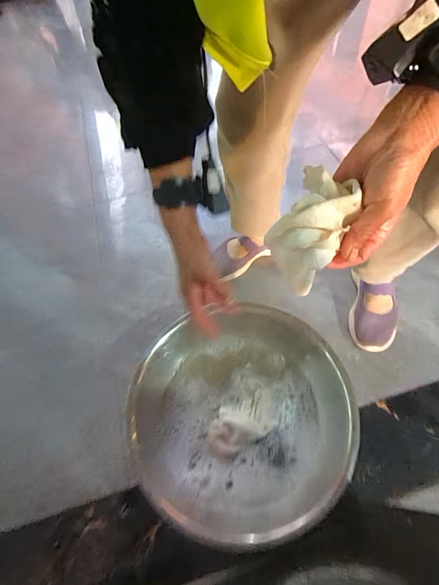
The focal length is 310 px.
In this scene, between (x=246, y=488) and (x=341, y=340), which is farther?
(x=341, y=340)

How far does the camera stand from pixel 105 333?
29.49 inches

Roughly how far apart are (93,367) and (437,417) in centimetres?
72.6

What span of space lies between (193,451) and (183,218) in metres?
0.428

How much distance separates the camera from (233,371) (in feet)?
2.108

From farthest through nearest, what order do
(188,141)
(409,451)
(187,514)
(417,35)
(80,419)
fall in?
(80,419) > (409,451) > (187,514) > (188,141) > (417,35)

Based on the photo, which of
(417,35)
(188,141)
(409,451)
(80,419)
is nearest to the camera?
(417,35)

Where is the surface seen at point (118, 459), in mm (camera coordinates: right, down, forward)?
(-199, 328, 601)

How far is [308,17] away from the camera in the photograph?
369 millimetres

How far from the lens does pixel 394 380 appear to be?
632 mm

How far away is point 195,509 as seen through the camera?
1.684 ft

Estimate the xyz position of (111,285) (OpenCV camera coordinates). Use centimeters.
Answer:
(-29.1, -1.8, 82.3)

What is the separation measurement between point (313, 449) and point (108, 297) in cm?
59.0

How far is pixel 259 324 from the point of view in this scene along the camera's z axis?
0.692m

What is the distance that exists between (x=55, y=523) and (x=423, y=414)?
2.312 feet

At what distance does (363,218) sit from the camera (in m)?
0.273

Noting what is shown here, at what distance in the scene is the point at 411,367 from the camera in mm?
640

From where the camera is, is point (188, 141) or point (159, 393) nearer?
point (188, 141)

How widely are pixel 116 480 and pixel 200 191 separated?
552 mm

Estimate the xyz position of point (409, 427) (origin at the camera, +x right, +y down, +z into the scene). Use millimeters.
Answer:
(368, 261, 590)

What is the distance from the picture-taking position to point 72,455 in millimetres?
598

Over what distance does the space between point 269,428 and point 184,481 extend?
0.177 metres
